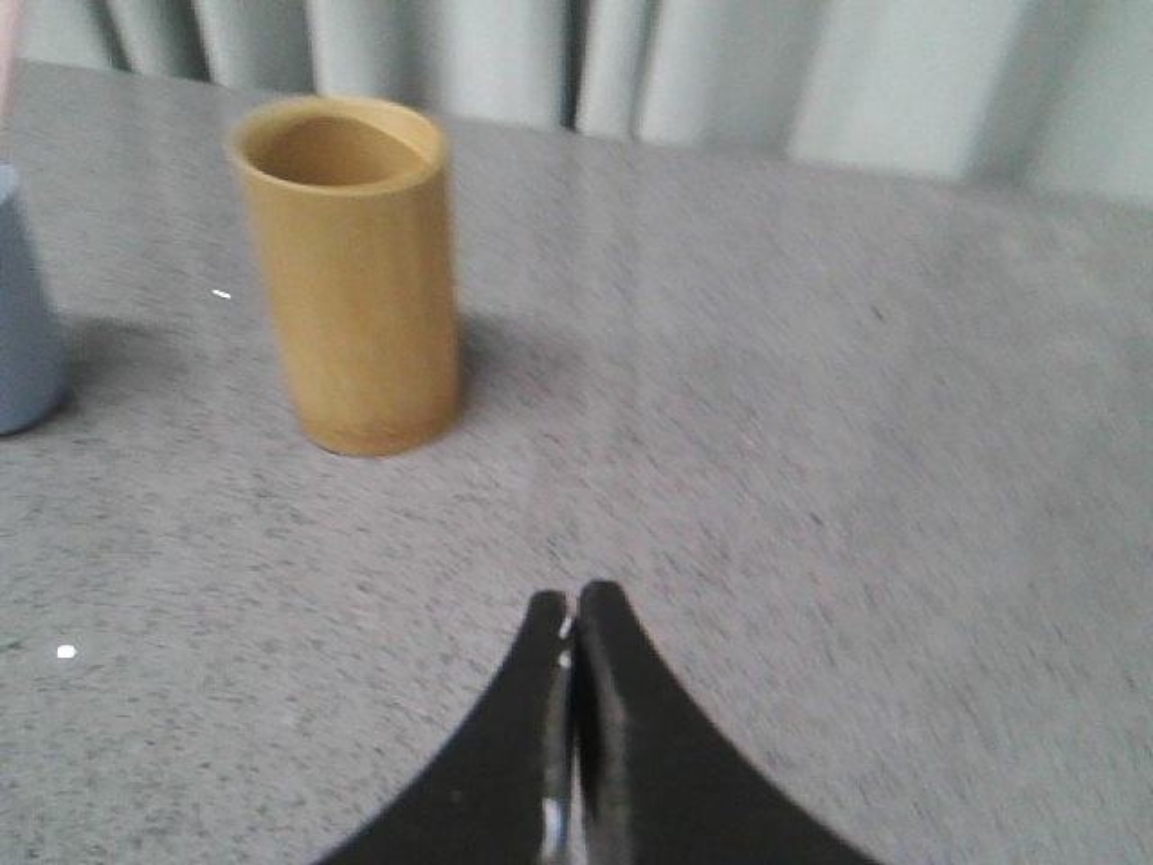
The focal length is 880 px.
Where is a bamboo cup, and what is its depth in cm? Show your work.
Position in the image: (343, 175)
Endpoints: (334, 99), (357, 453)
Span in the image = sqrt((357 - 334)^2 + (453 - 99)^2) = 355 px
Real span: about 14.8 cm
Depth = focal length * real span / span in the image = 880 * 14.8 / 355 = 36.7 cm
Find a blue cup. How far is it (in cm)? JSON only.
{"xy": [29, 343], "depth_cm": 37.1}
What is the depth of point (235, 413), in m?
0.41
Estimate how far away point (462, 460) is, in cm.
39.6
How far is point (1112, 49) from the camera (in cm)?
60.5
